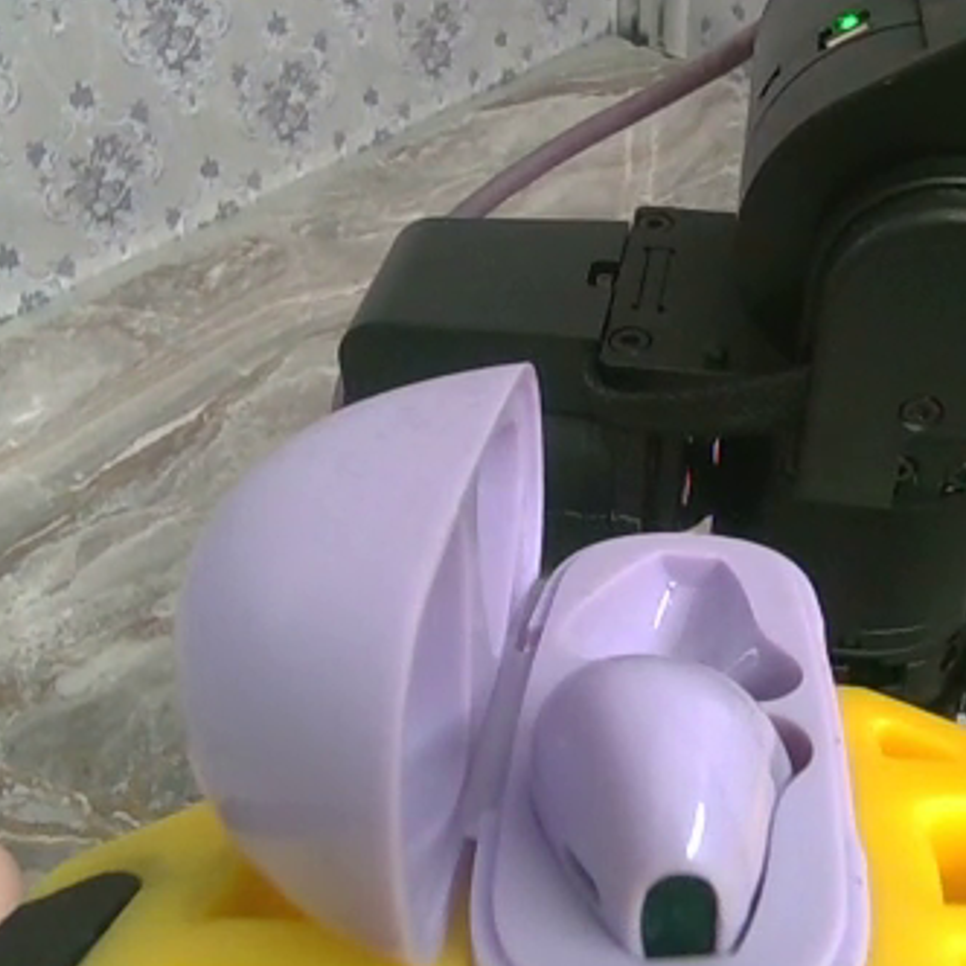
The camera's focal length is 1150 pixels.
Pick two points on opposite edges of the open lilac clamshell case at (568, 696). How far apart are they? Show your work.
Actual size ≈ 3.7 cm
Edges: (184, 696), (836, 696)
Apparent size = 836 − 184 = 652 px
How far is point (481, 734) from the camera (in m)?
0.066
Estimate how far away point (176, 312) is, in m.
0.545
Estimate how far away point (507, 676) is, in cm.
7.0
